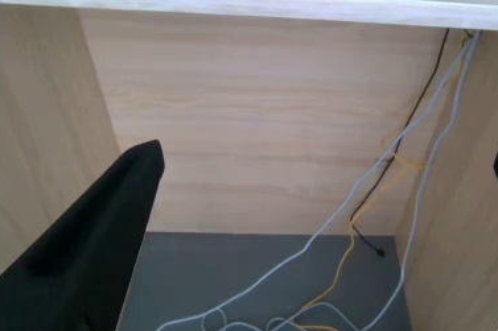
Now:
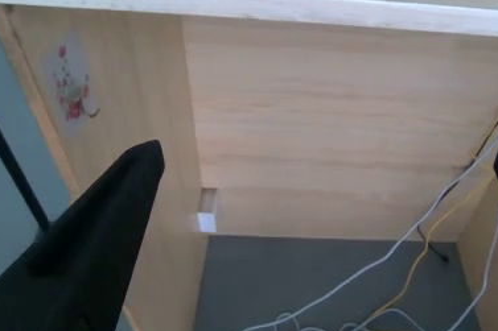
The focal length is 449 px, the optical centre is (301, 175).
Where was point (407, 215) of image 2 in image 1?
[339, 209]
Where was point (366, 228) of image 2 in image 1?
[301, 223]
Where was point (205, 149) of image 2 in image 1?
[124, 144]
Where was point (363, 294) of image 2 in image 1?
[294, 288]
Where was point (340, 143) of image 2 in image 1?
[257, 136]
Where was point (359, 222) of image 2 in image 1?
[293, 216]
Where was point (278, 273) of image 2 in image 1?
[210, 268]
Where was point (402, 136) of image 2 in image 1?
[318, 129]
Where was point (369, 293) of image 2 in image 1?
[300, 287]
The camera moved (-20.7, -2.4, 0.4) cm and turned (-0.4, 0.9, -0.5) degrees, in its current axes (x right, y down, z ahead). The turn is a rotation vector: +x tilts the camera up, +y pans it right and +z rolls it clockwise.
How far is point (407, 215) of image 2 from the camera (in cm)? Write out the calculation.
In image 1: (339, 209)
Lens distortion: small
Without the rotation = (339, 209) rotated by (0.4, -0.9, 0.5) degrees = (332, 206)
Shift in x = 332 - 407 = -75 px
Pixels from centre = 332 - 301 = 31 px
Depth = (focal length * move right - pixels from centre * move ahead) / shift = (449 * (-20.7) - 31 * 0.4) / (-75) = (-9294.3 - 12.4) / (-75) = -9306.7 / (-75) = 124.1 cm
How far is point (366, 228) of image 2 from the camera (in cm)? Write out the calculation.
In image 1: (301, 223)
Lens distortion: small
Without the rotation = (301, 223) rotated by (0.4, -0.9, 0.5) degrees = (294, 220)
Shift in x = 294 - 366 = -72 px
Pixels from centre = 294 - 301 = -7 px
Depth = (focal length * move right - pixels from centre * move ahead) / shift = (449 * (-20.7) - (-7) * 0.4) / (-72) = (-9294.3 - (-2.8)) / (-72) = -9291.5 / (-72) = 129.0 cm
